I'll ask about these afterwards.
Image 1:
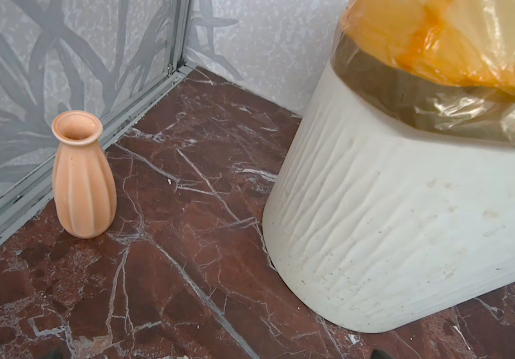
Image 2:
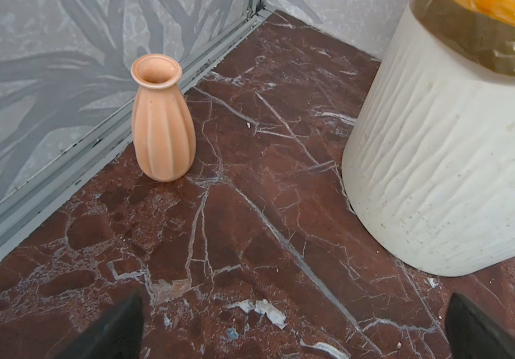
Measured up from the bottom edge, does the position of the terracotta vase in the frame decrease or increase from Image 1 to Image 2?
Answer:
Increase.
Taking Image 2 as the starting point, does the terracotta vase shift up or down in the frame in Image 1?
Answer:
Down.
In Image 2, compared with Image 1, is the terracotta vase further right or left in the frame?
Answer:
Right.
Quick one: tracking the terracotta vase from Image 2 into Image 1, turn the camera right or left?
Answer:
Left.
